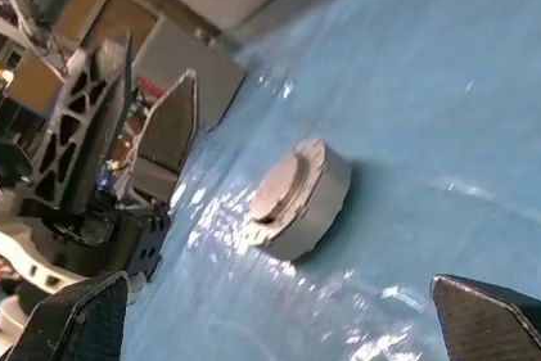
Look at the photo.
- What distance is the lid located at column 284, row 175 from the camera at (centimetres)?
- That's 37.8 centimetres.
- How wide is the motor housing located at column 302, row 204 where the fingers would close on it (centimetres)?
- The motor housing located at column 302, row 204: about 8.7 centimetres.
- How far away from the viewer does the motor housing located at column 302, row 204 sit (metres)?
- 0.347 metres from the camera.
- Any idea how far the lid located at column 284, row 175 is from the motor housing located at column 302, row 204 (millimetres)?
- About 40 millimetres.
